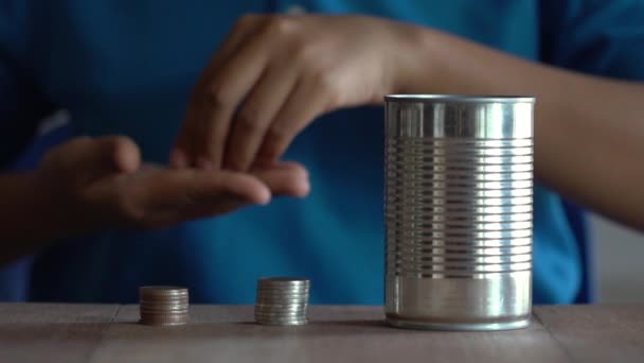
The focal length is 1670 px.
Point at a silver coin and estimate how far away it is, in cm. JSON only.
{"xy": [280, 313], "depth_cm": 82.8}
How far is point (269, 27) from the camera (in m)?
1.083
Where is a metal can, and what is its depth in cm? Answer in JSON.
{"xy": [459, 211], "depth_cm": 79.3}
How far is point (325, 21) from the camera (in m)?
1.113
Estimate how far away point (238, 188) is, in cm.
101.7
